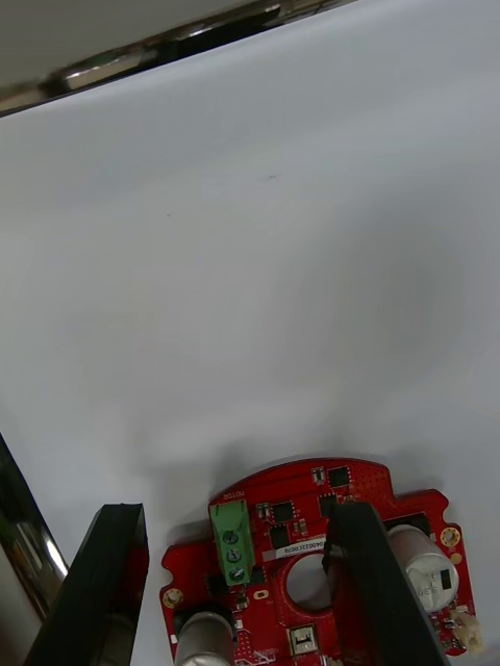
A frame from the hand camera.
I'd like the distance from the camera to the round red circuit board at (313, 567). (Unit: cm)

12.1 centimetres.

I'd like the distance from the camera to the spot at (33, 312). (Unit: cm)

10.6 centimetres.

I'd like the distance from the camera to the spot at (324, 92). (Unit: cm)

10.2 centimetres.

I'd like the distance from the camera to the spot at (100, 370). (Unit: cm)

11.0 centimetres.

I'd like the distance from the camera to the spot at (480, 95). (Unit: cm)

10.5 centimetres.

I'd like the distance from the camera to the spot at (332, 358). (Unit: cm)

11.4 centimetres.

